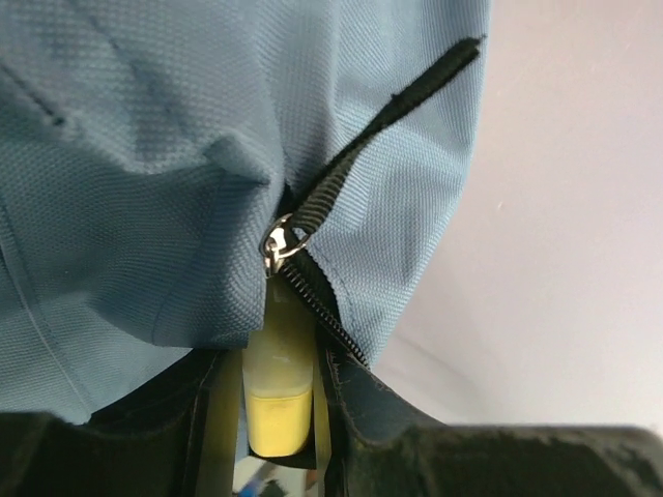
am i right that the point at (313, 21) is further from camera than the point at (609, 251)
no
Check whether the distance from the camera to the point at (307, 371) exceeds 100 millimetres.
yes
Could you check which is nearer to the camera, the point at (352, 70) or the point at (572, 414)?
It's the point at (352, 70).
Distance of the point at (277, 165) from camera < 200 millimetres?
yes
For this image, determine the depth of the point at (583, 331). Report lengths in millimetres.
About 588 millimetres from the camera.
